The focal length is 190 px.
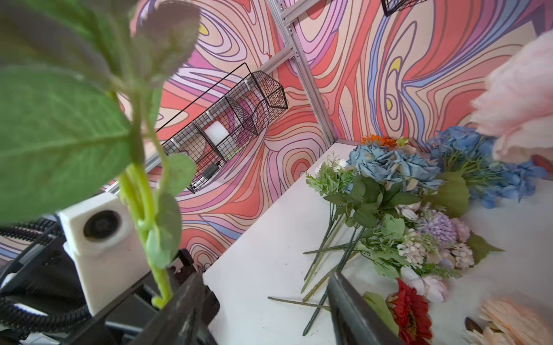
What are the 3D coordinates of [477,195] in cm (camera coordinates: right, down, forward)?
(41.2, 4.2, 37.5)

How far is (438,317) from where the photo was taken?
11.86 inches

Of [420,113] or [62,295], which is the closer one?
[62,295]

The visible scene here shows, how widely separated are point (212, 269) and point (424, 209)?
608 millimetres

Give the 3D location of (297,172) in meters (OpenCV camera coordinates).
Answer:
(0.138, 0.001, 0.827)

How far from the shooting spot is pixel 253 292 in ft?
1.668

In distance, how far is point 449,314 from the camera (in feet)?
0.978

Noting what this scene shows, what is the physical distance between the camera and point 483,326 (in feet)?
0.897

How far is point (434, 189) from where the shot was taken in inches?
14.07

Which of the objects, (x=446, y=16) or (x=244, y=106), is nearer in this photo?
(x=446, y=16)

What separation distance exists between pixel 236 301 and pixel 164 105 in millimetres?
548

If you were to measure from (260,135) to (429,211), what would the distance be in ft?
1.718

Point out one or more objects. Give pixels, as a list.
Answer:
- stem [140,203]

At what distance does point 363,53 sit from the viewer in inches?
20.65

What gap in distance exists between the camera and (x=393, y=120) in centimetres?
57.6

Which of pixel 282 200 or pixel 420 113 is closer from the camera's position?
pixel 420 113

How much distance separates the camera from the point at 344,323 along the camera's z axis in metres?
0.081

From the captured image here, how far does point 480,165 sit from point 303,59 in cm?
55.7
